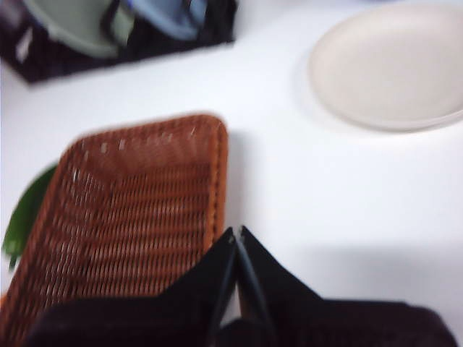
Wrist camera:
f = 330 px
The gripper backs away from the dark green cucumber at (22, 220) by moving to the right.
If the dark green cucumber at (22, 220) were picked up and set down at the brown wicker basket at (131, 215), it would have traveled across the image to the right.
